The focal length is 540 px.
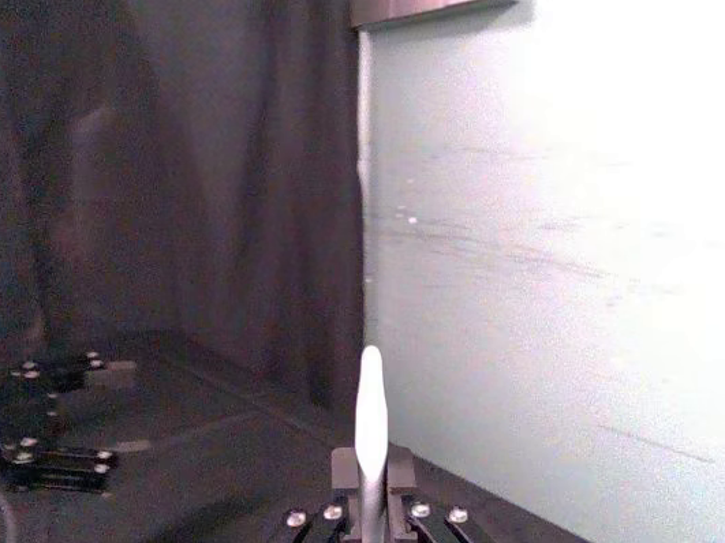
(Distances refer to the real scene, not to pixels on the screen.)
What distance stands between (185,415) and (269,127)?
18.31 inches

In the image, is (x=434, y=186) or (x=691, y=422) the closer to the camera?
(x=691, y=422)

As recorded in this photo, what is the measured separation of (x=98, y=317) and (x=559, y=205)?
679 millimetres

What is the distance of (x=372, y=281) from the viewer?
0.935 m

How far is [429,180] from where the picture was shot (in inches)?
32.55

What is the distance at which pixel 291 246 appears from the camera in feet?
2.920

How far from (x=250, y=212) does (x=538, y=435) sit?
542 mm

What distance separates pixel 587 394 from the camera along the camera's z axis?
0.706 meters

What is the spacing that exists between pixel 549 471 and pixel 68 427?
61.1 centimetres

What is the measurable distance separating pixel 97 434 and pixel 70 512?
12.1 centimetres

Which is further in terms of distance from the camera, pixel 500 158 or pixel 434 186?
pixel 434 186

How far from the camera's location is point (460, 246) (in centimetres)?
80.4

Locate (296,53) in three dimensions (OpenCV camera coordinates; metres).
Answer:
(-0.102, -0.338, 0.823)

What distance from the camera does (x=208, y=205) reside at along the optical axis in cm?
83.2

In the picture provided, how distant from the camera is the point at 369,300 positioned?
94.6cm

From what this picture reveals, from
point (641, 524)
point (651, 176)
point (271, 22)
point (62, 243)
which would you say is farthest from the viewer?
point (271, 22)

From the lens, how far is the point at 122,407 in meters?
0.586

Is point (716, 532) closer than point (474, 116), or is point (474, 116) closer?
point (716, 532)

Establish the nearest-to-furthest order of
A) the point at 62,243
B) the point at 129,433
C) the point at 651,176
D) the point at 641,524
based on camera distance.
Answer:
1. the point at 129,433
2. the point at 651,176
3. the point at 641,524
4. the point at 62,243

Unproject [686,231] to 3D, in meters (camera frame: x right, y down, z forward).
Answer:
(0.357, -0.045, 0.609)

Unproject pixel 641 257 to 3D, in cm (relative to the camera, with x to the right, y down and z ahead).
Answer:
(32.5, -1.7, 64.3)

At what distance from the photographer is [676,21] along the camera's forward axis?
1.921 feet

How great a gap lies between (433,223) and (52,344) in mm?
595
